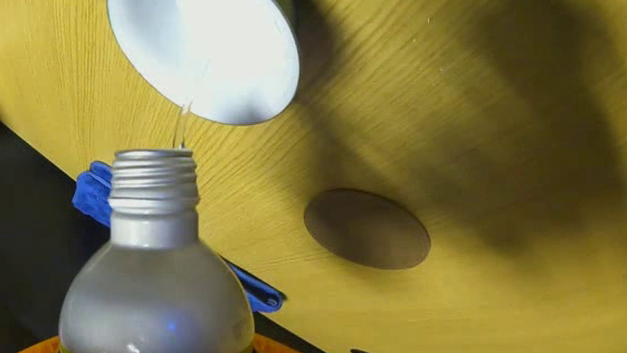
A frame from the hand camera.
- nearer the camera, the point at [146, 342] or the point at [59, 248]: point at [146, 342]
- depth of the point at [34, 223] (centimetres): 45.4
- distance from camera to the point at [198, 351] (centimetres): 8.3
- distance from camera to the point at [170, 332] (centimetres): 7.9
- the point at [66, 347] depth estimate (centimetres): 7.6
- depth of the point at [134, 285] (centimetres): 8.2
